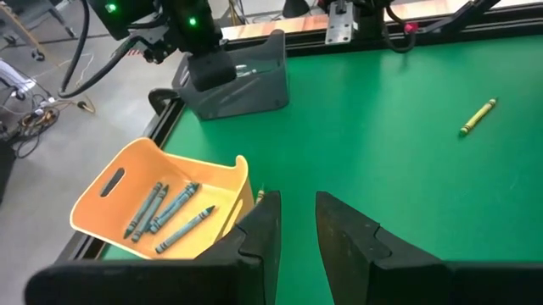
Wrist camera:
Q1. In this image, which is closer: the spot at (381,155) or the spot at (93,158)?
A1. The spot at (381,155), by the look of it.

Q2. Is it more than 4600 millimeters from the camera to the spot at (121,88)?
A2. No.

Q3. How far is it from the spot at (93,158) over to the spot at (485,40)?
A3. Looks like 2219 millimeters.

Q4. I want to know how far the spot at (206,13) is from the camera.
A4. Its depth is about 362 millimeters.

